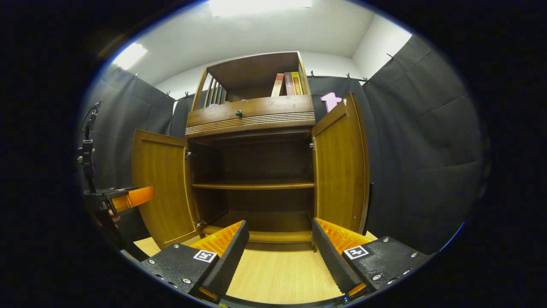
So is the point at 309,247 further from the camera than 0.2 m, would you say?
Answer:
yes
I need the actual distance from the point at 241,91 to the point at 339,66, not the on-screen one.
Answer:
1.218 m
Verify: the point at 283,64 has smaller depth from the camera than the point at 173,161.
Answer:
no
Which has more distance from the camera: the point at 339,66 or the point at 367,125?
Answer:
the point at 339,66
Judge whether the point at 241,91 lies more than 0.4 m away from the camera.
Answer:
yes
